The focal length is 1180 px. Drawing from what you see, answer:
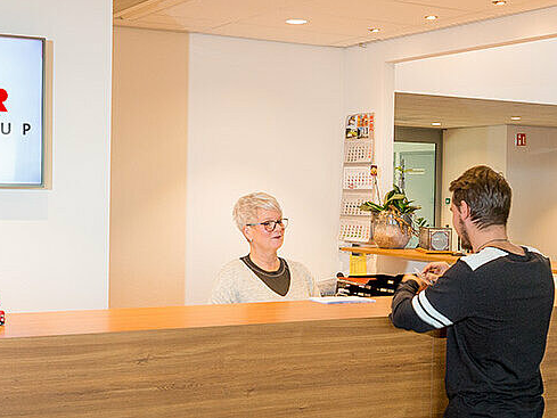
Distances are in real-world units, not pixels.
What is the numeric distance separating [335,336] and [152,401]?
0.57 metres

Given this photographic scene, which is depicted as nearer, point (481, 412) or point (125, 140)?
point (481, 412)

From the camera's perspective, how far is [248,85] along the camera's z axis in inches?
288

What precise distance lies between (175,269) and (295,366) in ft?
13.4

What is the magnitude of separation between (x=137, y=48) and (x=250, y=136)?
90 cm

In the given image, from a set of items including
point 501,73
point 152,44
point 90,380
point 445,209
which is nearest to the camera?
point 90,380

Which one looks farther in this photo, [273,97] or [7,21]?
[273,97]

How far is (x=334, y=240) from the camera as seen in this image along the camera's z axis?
7.68 meters

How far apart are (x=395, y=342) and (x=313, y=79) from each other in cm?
439

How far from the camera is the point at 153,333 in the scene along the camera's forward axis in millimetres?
2956

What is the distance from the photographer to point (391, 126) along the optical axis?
747 cm

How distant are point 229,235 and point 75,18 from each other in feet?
9.98

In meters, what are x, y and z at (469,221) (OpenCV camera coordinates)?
(0.47, 0.03, 2.95)

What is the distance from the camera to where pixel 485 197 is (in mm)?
2922

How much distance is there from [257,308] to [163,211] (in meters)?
3.73

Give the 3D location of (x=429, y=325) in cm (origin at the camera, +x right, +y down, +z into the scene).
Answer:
(38, 29, 299)

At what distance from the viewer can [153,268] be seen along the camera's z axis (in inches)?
282

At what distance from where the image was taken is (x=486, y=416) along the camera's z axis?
9.62 ft

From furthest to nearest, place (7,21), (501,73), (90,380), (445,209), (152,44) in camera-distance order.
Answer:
(445,209)
(501,73)
(152,44)
(7,21)
(90,380)

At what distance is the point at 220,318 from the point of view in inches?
126

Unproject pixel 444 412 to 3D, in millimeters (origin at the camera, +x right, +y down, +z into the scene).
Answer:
(449, 555, 3243)

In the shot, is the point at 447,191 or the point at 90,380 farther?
the point at 447,191

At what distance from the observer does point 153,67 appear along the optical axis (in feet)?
23.0
